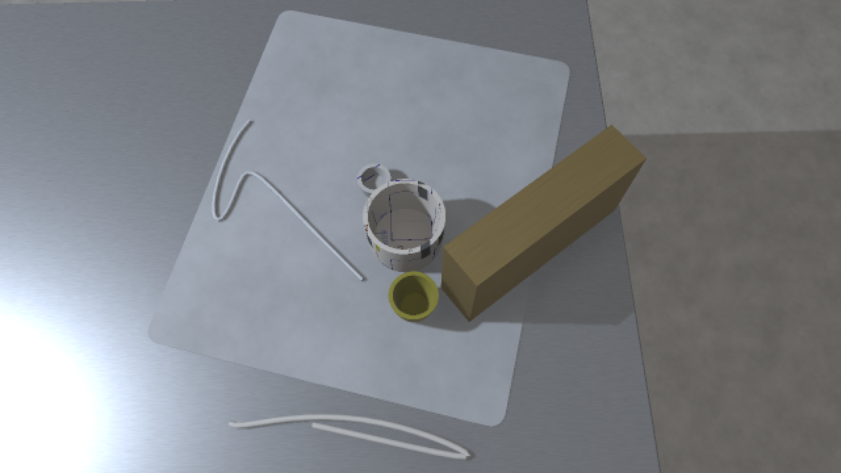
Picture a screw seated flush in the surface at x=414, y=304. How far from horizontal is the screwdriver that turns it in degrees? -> 90
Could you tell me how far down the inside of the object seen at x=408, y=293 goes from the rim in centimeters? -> 3.4
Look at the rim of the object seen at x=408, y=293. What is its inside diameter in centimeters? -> 3.9
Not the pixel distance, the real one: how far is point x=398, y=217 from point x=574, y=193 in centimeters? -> 19.1
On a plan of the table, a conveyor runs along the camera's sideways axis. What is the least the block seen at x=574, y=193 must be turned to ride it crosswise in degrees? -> 54
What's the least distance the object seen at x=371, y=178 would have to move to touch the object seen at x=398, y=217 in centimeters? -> 1.3
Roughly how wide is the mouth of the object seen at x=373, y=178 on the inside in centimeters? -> 2.6
